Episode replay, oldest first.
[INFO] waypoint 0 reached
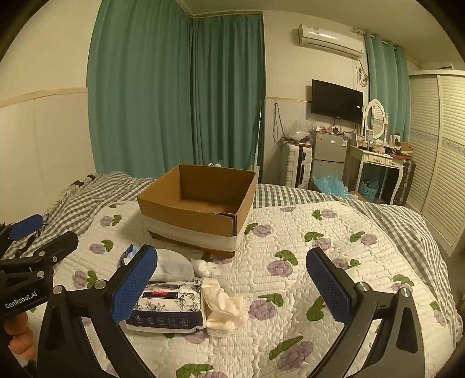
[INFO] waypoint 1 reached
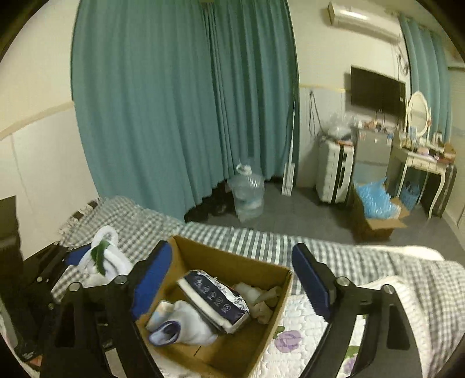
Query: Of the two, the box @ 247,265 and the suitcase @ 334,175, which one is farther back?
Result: The suitcase is further away.
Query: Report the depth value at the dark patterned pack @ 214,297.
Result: 22.9 cm, roughly.
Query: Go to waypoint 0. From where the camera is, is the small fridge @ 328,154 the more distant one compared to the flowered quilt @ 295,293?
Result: Yes
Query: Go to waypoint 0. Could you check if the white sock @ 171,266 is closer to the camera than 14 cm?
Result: No
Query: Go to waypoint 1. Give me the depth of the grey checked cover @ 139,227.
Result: The camera is 50.4 cm from the grey checked cover @ 139,227.
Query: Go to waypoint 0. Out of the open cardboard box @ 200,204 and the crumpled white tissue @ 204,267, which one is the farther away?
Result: I think the open cardboard box.
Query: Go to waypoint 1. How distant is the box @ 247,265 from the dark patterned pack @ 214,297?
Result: Roughly 7.0 cm.
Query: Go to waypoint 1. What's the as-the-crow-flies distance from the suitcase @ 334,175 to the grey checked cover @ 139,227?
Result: 153.1 cm or so.
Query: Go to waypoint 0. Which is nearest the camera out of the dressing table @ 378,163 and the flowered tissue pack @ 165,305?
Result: That's the flowered tissue pack.
